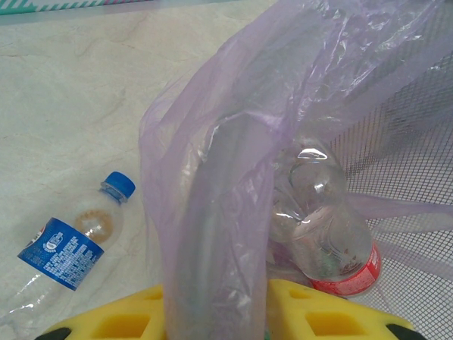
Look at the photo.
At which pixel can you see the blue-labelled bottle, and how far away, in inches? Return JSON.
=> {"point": [65, 254], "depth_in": 10}
